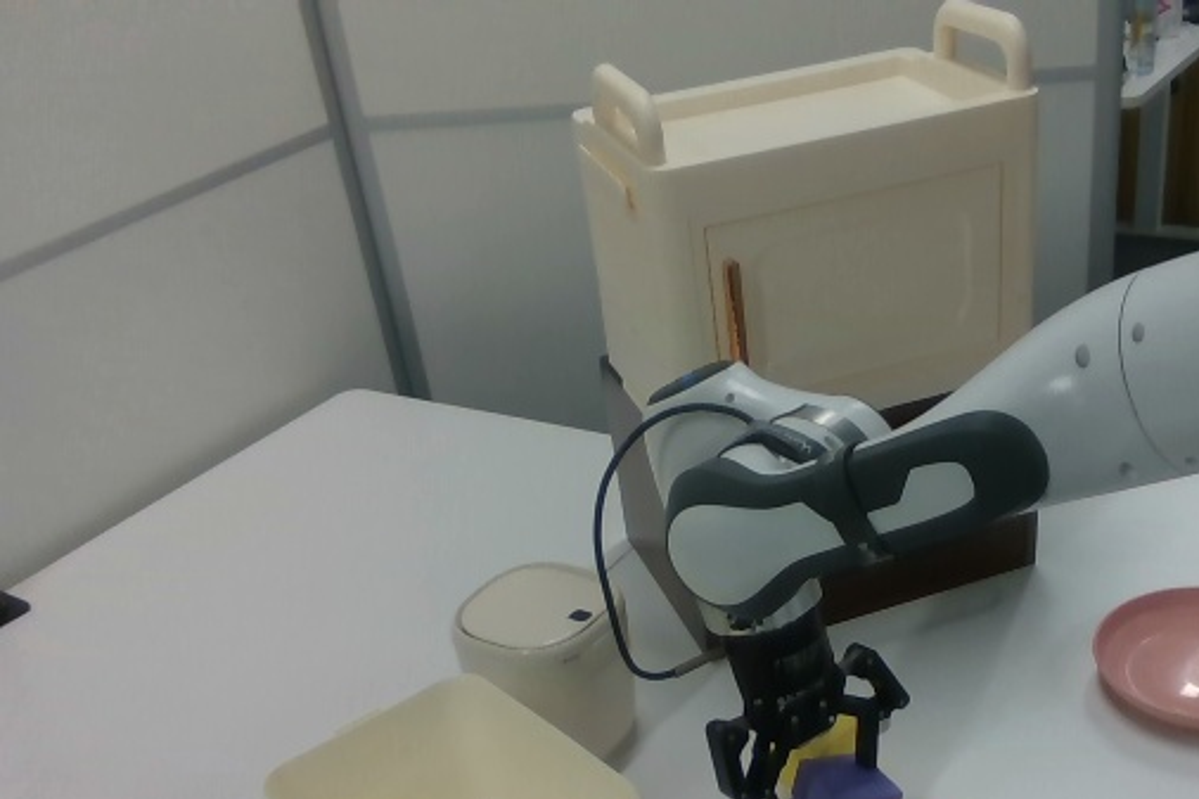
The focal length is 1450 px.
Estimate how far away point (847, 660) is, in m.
1.073
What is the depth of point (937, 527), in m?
0.775
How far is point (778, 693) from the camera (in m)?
1.015
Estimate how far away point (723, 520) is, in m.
0.833
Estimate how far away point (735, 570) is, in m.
0.840
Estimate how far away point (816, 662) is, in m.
1.017
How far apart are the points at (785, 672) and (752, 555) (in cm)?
19.5
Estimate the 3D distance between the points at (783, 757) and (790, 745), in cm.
1.0
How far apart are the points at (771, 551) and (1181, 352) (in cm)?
25.5
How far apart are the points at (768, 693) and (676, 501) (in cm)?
21.1
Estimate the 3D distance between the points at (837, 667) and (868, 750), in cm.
7.7
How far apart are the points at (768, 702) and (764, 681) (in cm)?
2.7
